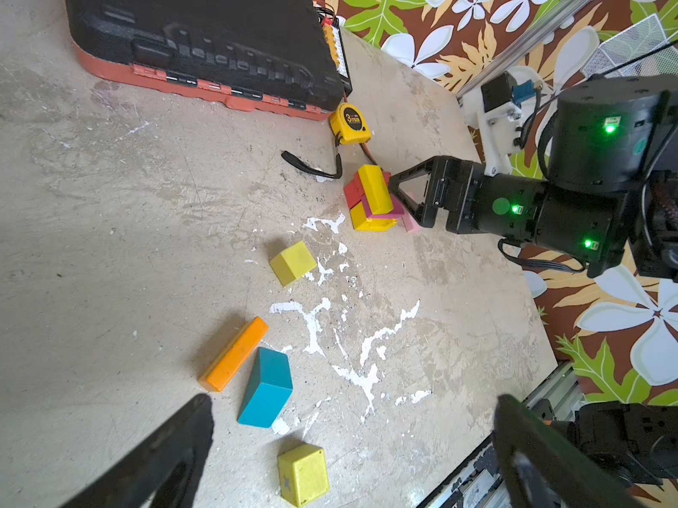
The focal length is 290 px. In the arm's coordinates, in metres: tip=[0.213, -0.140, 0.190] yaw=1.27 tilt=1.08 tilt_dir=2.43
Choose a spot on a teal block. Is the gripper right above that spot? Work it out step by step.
Teal block: at (265, 387)
Spot straight below the gripper: (212, 412)
Error right in the picture ~ 0.031 m
Error up in the picture ~ 0.016 m
Picture right, in the arm's axes = (cos(yaw), sin(yaw)) = (cos(1.27), sin(1.27)) = (0.296, 0.955)
Picture up, in the arm's axes = (-sin(yaw), cos(yaw)) = (-0.955, 0.296)
Move = error right * picture right + error up * picture up = 0.031 * (0.296, 0.955) + 0.016 * (-0.955, 0.296) = (-0.006, 0.034) m
Goal = tip + move = (0.213, -0.140) + (-0.006, 0.034) = (0.207, -0.106) m
Length of the move = sqrt((-0.006)**2 + 0.034**2) = 0.035 m
Lined up (within 0.02 m)? 0.035 >= 0.02, so no
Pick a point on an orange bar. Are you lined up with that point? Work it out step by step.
Orange bar: at (234, 354)
Spot straight below the gripper: (212, 412)
Error right in the picture ~ 0.002 m
Error up in the picture ~ 0.037 m
Picture right, in the arm's axes = (cos(yaw), sin(yaw)) = (cos(1.27), sin(1.27)) = (0.296, 0.955)
Picture up, in the arm's axes = (-sin(yaw), cos(yaw)) = (-0.955, 0.296)
Move = error right * picture right + error up * picture up = 0.002 * (0.296, 0.955) + 0.037 * (-0.955, 0.296) = (-0.035, 0.013) m
Goal = tip + move = (0.213, -0.140) + (-0.035, 0.013) = (0.178, -0.127) m
Length of the move = sqrt((-0.035)**2 + 0.013**2) = 0.037 m
Lined up (within 0.02 m)? 0.037 >= 0.02, so no
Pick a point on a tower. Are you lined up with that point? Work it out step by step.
Tower: at (373, 198)
Spot straight below the gripper: (212, 412)
Error right in the picture ~ 0.129 m
Error up in the picture ~ 0.216 m
Picture right, in the arm's axes = (cos(yaw), sin(yaw)) = (cos(1.27), sin(1.27)) = (0.296, 0.955)
Picture up, in the arm's axes = (-sin(yaw), cos(yaw)) = (-0.955, 0.296)
Move = error right * picture right + error up * picture up = 0.129 * (0.296, 0.955) + 0.216 * (-0.955, 0.296) = (-0.168, 0.187) m
Goal = tip + move = (0.213, -0.140) + (-0.168, 0.187) = (0.045, 0.047) m
Length of the move = sqrt((-0.168)**2 + 0.187**2) = 0.251 m
Lined up (within 0.02 m)? 0.251 >= 0.02, so no
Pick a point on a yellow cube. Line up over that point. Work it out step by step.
Yellow cube: at (292, 262)
Spot straight below the gripper: (212, 412)
Error right in the picture ~ 0.041 m
Error up in the picture ~ 0.120 m
Picture right, in the arm's axes = (cos(yaw), sin(yaw)) = (cos(1.27), sin(1.27)) = (0.296, 0.955)
Picture up, in the arm's axes = (-sin(yaw), cos(yaw)) = (-0.955, 0.296)
Move = error right * picture right + error up * picture up = 0.041 * (0.296, 0.955) + 0.120 * (-0.955, 0.296) = (-0.102, 0.075) m
Goal = tip + move = (0.213, -0.140) + (-0.102, 0.075) = (0.111, -0.065) m
Length of the move = sqrt((-0.102)**2 + 0.075**2) = 0.127 m
Lined up already (within 0.02 m)? 0.127 >= 0.02, so no
